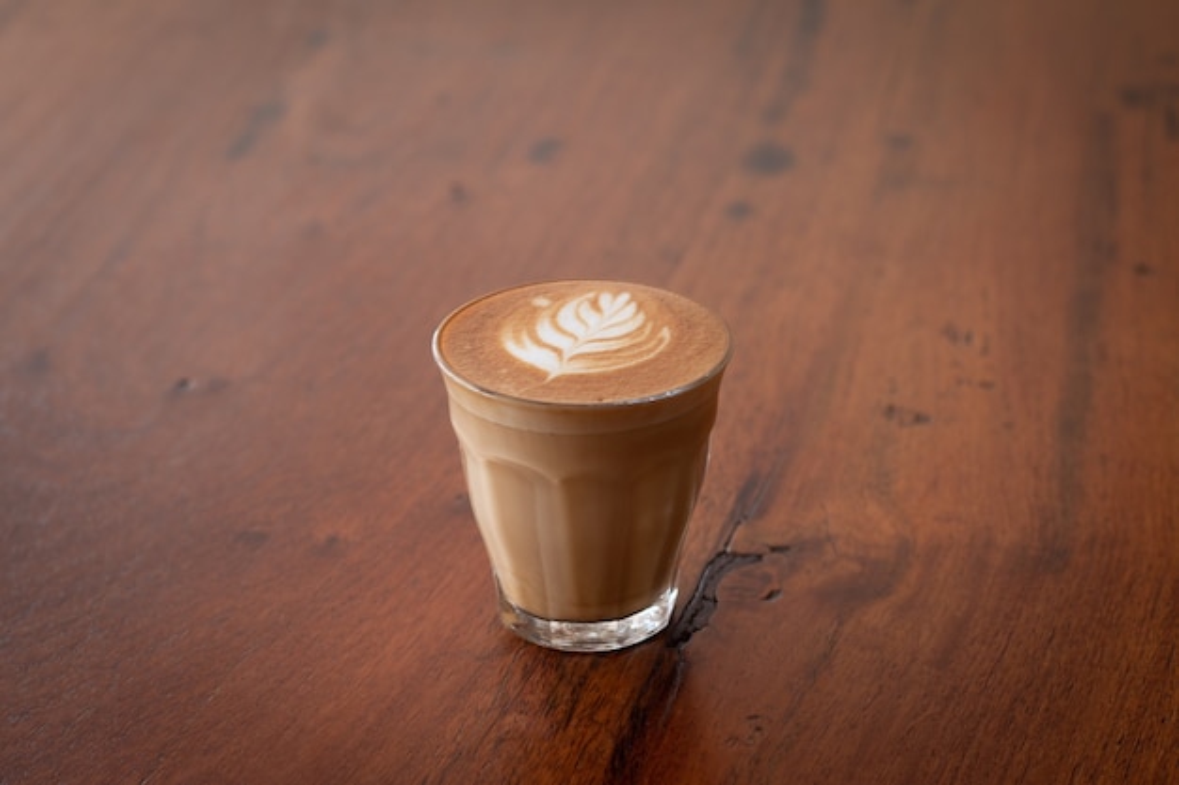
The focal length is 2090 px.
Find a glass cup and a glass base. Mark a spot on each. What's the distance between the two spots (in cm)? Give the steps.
Glass cup: pixel (584, 450), depth ≈ 57.9 cm
Glass base: pixel (590, 629), depth ≈ 62.0 cm
Offset across the image ≈ 5.4 cm
Depth offset = 62.0 − 57.9 = 4.1 cm
Total distance = √(offset across the image² + depth offset²) = √(5.4² + 4.1²) = 6.8 cm
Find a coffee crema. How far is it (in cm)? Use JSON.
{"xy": [582, 341], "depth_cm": 60.0}
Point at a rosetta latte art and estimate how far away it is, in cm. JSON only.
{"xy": [586, 336], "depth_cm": 60.3}
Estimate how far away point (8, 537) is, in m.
0.68
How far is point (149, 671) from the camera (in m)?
0.60
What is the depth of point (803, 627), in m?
0.62
